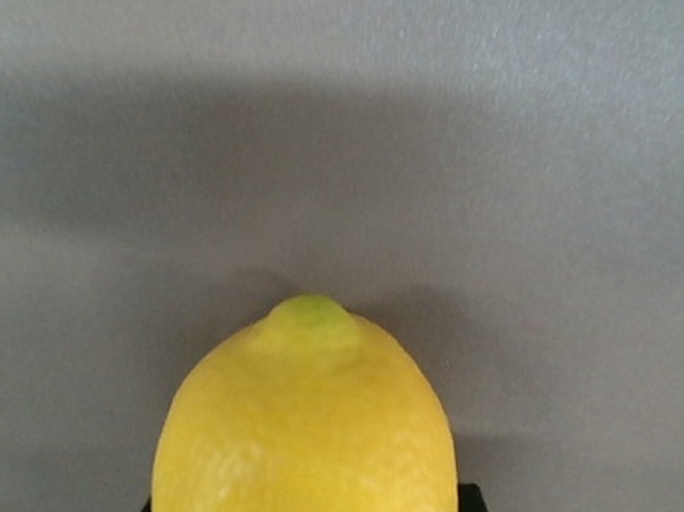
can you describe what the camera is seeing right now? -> a yellow lemon sits at the bottom of the view, with its lower part cut off by the edge of the frame. behind it is a plain grey surface with some soft shadows across it. small dark bits, probably gripper tips, peek out on either side of the fruit.
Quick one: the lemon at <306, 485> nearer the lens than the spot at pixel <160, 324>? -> Yep
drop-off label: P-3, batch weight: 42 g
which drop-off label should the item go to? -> it should go to P-3.
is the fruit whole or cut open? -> looks whole, as far as can be seen
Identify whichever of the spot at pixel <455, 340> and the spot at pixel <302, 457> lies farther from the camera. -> Between the spot at pixel <455, 340> and the spot at pixel <302, 457>, the object deeper in the scene is the spot at pixel <455, 340>.
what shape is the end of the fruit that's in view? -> rounded with a small blunt nub
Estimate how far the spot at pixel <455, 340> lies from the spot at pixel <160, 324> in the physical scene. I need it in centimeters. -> A straight line from the spot at pixel <160, 324> to the spot at pixel <455, 340> would be 6.9 centimetres long.
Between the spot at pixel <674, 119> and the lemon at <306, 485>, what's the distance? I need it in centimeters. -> The spot at pixel <674, 119> and the lemon at <306, 485> sit about 10.7 centimetres from each other.
